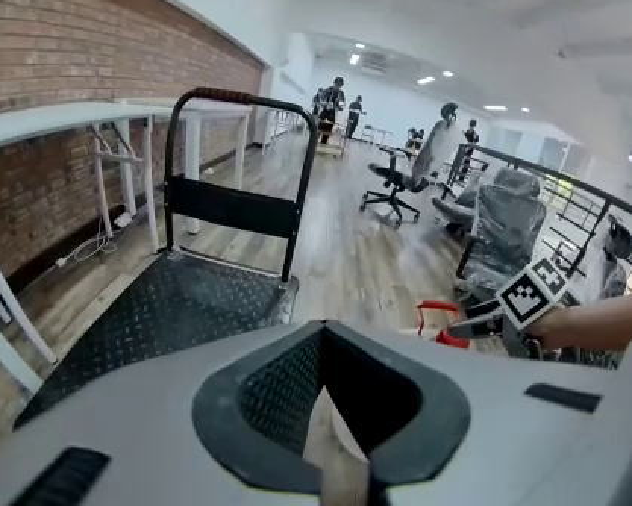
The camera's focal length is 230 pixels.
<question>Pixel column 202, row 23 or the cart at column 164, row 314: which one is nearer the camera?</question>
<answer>The cart at column 164, row 314.</answer>
